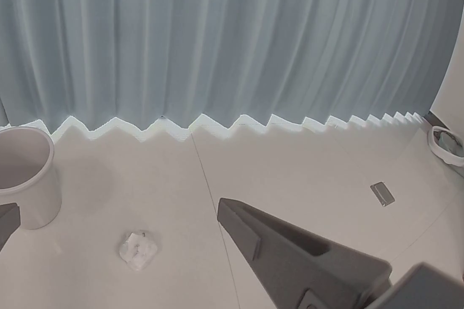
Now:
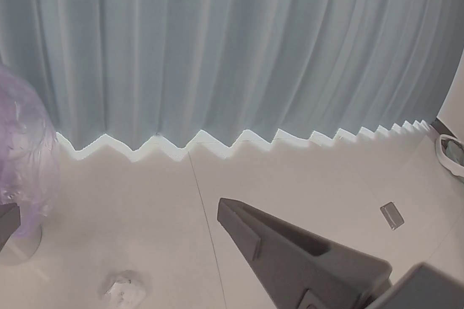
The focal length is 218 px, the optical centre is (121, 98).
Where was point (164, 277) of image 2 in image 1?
[172, 238]
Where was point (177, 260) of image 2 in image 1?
[183, 223]
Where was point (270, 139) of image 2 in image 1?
[265, 123]
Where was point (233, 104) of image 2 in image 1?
[230, 90]
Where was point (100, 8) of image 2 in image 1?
[115, 3]
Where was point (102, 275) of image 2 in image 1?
[116, 237]
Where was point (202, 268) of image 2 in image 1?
[206, 231]
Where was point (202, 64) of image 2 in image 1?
[202, 52]
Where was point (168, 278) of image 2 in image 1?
[176, 239]
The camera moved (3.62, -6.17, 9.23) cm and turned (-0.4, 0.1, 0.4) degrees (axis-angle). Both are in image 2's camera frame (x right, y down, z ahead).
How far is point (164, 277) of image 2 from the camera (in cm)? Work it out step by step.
Match in image 1: (172, 238)
Lens distortion: too large to triangulate
Depth by eye ≈ 44.0 cm
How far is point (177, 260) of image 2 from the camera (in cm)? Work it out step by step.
Match in image 1: (183, 223)
Lens distortion: too large to triangulate
Depth by eye ≈ 47.5 cm
